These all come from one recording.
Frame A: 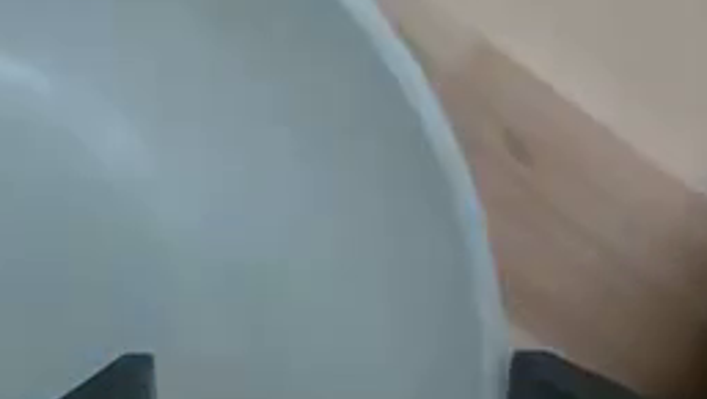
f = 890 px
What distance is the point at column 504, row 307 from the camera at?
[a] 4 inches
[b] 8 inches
[b] 8 inches

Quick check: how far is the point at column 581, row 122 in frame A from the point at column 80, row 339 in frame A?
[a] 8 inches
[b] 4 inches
[b] 4 inches

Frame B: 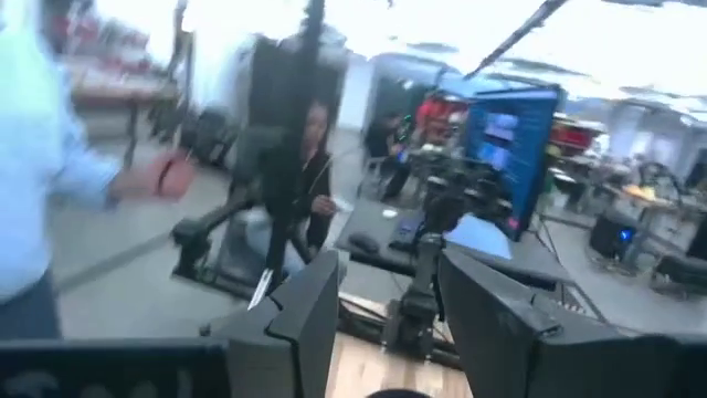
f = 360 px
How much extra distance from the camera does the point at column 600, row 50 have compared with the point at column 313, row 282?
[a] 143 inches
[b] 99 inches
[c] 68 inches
[a] 143 inches

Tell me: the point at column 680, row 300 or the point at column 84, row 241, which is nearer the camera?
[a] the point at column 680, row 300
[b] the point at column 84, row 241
[b] the point at column 84, row 241

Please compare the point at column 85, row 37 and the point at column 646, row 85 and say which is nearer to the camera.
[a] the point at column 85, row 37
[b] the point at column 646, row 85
[a] the point at column 85, row 37

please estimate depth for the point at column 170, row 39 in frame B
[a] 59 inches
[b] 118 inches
[b] 118 inches

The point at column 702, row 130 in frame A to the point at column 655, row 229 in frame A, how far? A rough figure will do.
1 inch

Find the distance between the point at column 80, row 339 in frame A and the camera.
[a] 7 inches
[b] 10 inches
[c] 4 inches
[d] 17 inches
[a] 7 inches

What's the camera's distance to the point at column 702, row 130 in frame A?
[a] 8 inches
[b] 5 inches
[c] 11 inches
[a] 8 inches

